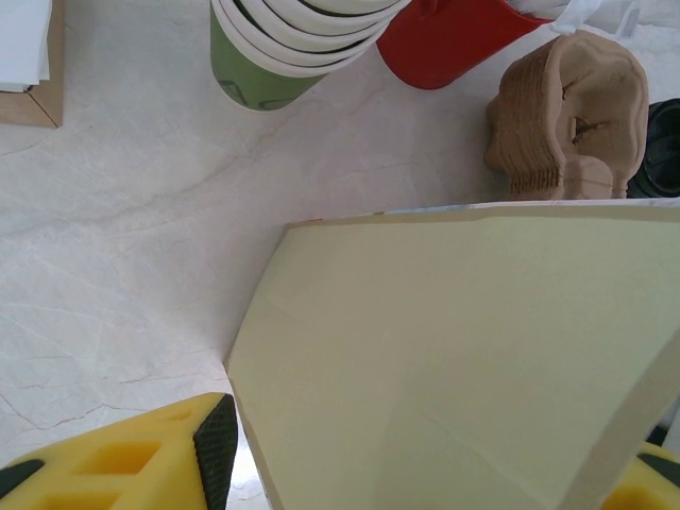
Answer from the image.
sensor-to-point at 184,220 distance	279 millimeters.
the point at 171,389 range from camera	278 millimeters.
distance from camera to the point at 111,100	262 millimeters.
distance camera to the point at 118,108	264 millimeters.
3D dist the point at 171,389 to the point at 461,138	304 millimeters.
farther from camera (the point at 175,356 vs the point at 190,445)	The point at 175,356.
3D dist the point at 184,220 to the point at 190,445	233 millimeters.
